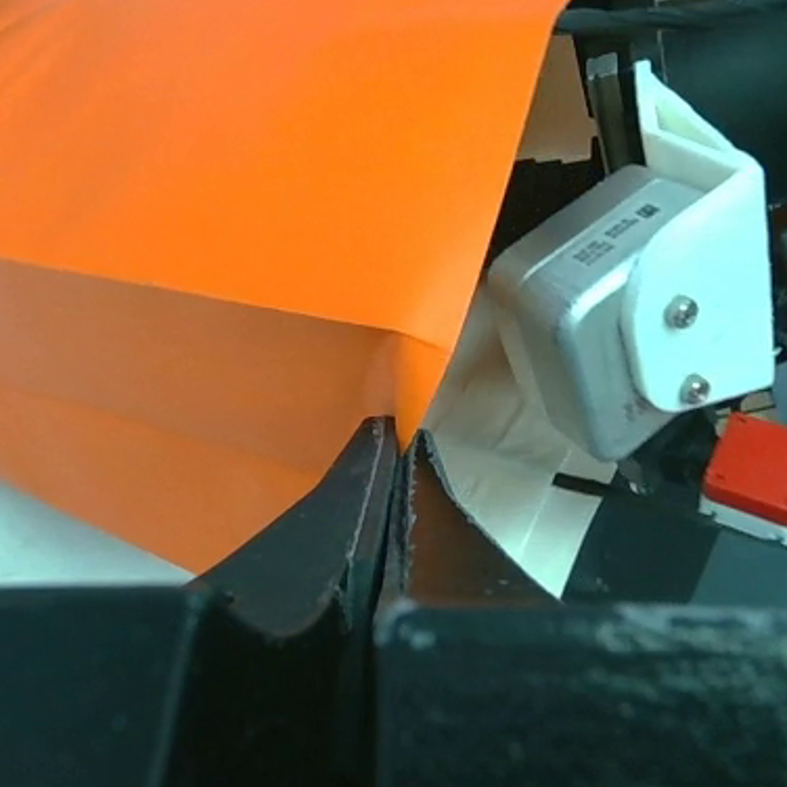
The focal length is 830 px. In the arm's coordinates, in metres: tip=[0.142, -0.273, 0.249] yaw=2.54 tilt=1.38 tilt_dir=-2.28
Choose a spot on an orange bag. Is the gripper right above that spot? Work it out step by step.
Orange bag: at (139, 227)
Going straight down, the gripper lands at: (397, 445)
Error right in the image: about -0.048 m
Error up in the image: about 0.051 m
Image right, in the arm's axes = (cos(yaw), sin(yaw)) = (cos(2.54), sin(2.54)) = (-0.824, 0.566)
Image up, in the arm's axes = (-sin(yaw), cos(yaw)) = (-0.566, -0.824)
Move = error right * image right + error up * image up = -0.048 * (-0.824, 0.566) + 0.051 * (-0.566, -0.824) = (0.011, -0.069) m
Target = tip + move = (0.142, -0.273) + (0.011, -0.069) = (0.153, -0.342) m
Length of the move = sqrt(0.011^2 + (-0.069)^2) = 0.070 m
Lined up (within 0.02 m)? 0.070 >= 0.02, so no
